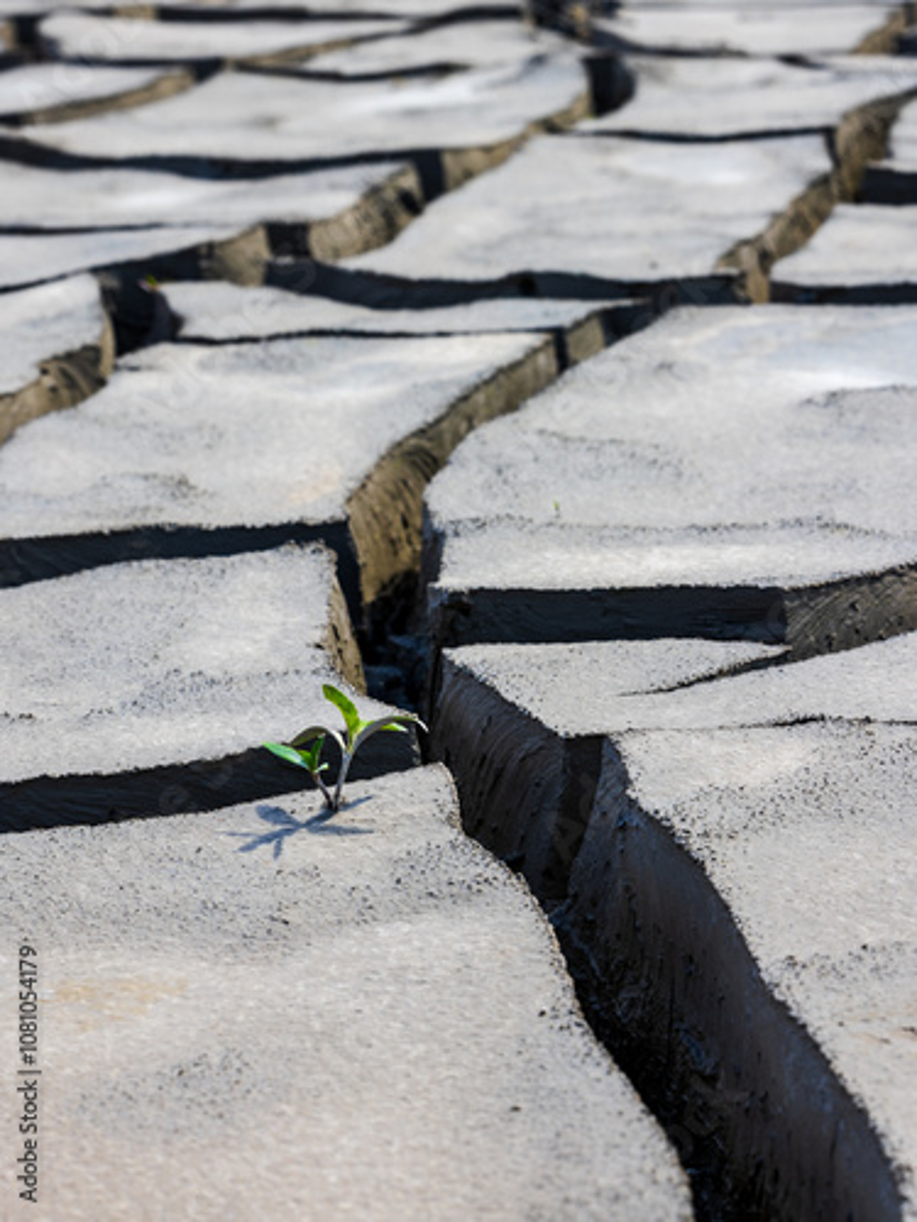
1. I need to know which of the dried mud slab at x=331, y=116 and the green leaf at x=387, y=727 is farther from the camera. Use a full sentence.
Between the dried mud slab at x=331, y=116 and the green leaf at x=387, y=727, the object deeper in the scene is the dried mud slab.
